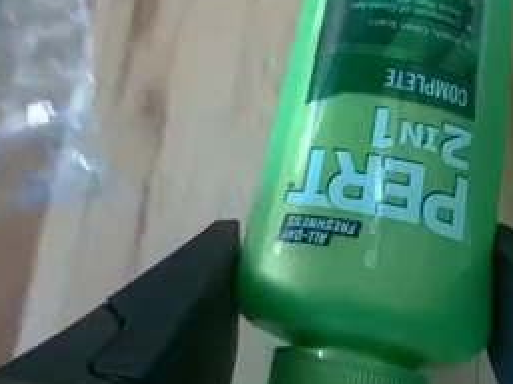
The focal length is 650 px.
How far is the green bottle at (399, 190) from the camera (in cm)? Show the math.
Real size ≈ 3.7 cm
Edge pixels: (262, 178), (496, 199)
Size in the image = √((496 − 262)² + (199 − 178)²) = 235 px
Depth = focal length × real size ÷ size in the image = 650 × 3.7 ÷ 235 = 10.2 cm
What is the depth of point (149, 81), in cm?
12.9
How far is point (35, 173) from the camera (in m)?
0.120
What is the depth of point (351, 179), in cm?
9.7
